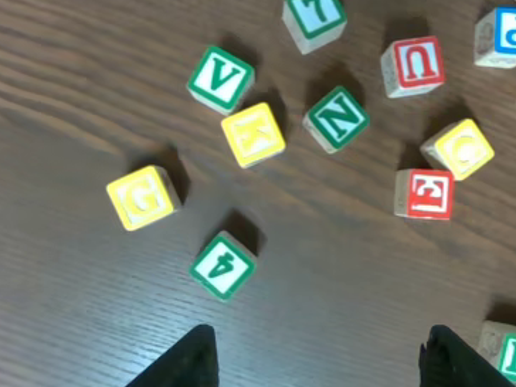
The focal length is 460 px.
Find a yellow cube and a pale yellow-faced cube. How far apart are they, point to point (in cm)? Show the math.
Yellow cube: at (251, 126), depth ≈ 27.5 cm
Pale yellow-faced cube: at (457, 150), depth ≈ 29.0 cm
Difference in the image plane ≈ 12.8 cm
Depth difference = 29.0 - 27.5 = 1.5 cm
Total distance = sqrt(difference in the image plane^2 + depth difference^2) = sqrt(12.8^2 + 1.5^2) = 12.9 cm
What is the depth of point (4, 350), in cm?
28.7
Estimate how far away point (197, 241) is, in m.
0.30
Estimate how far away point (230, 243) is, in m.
0.27
